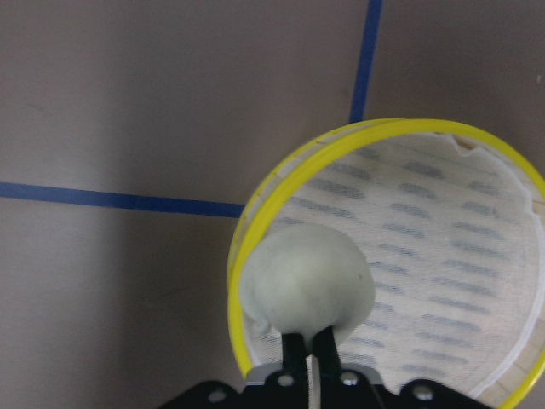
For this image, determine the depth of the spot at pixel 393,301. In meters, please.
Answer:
0.280
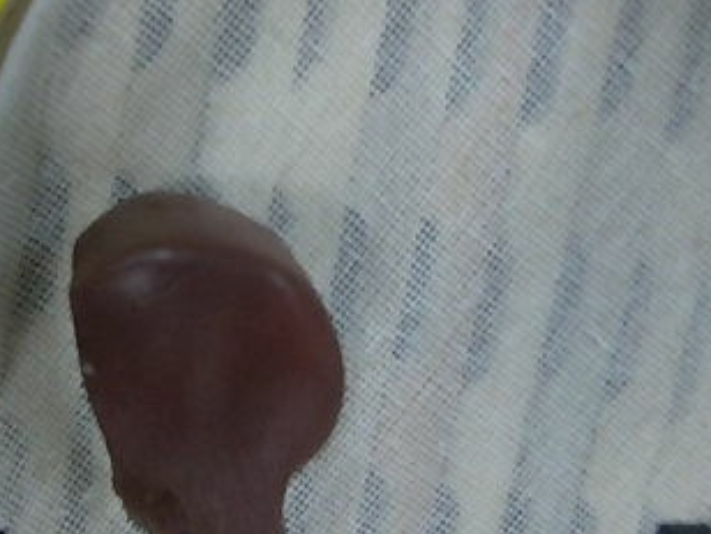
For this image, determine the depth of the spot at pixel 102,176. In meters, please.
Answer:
0.183
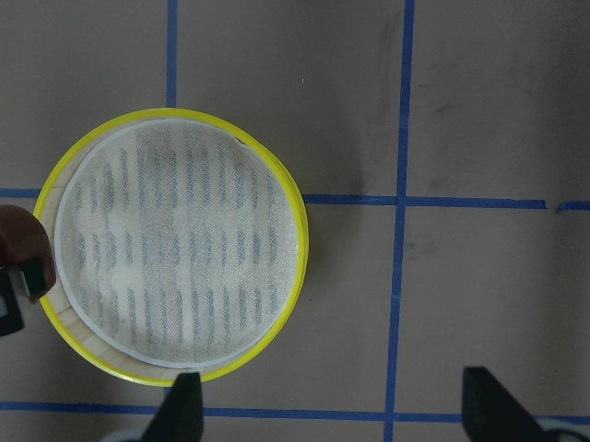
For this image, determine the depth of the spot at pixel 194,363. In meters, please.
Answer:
0.367
